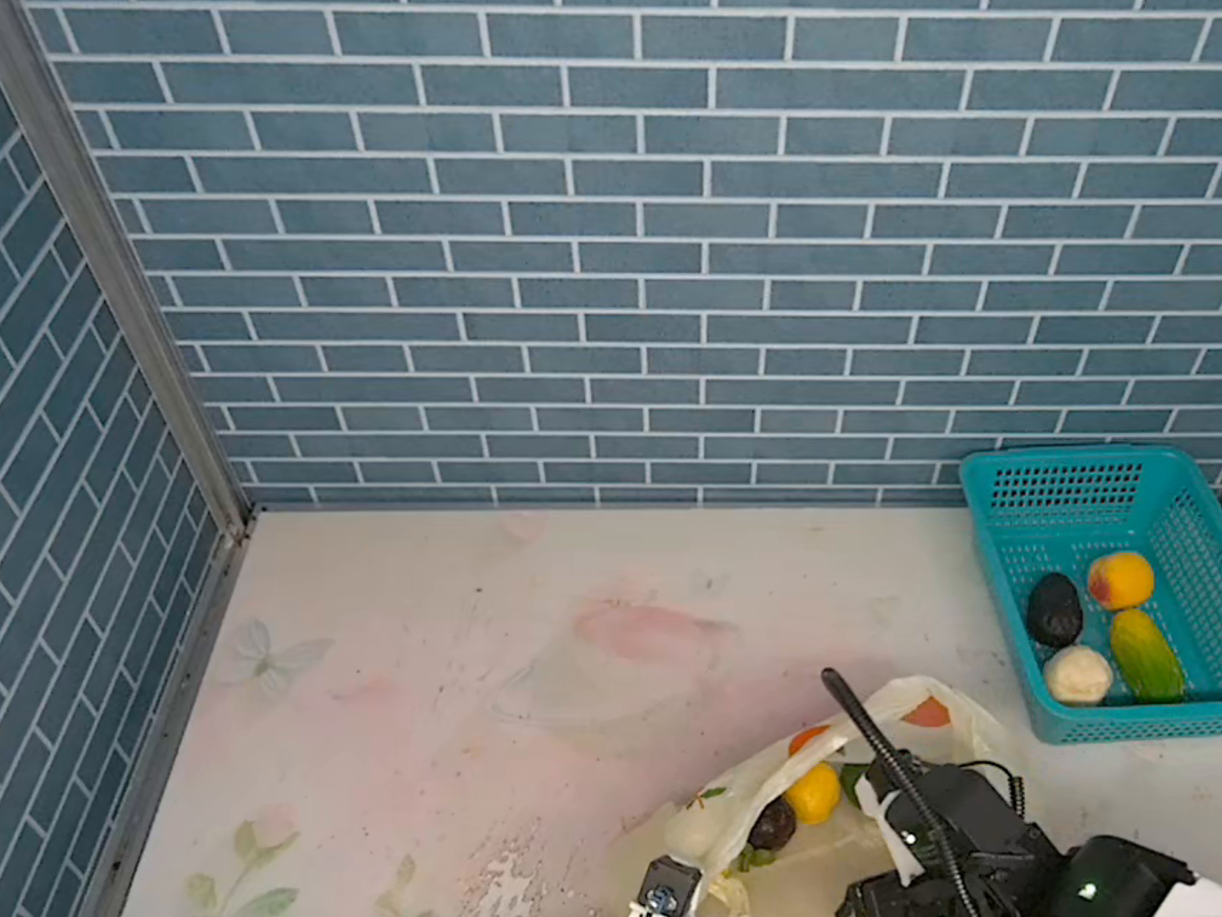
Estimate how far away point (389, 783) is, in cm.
101.3
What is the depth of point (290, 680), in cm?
108.5
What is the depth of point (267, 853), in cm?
96.3
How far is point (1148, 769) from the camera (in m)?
1.022
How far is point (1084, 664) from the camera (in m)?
1.027
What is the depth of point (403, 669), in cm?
109.7
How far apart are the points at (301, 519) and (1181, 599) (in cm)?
100.6
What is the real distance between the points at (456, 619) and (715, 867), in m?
0.512
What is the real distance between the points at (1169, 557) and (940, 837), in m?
0.695
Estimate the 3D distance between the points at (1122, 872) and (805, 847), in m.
0.408
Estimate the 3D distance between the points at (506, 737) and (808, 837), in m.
0.313
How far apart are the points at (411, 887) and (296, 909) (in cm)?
10.1
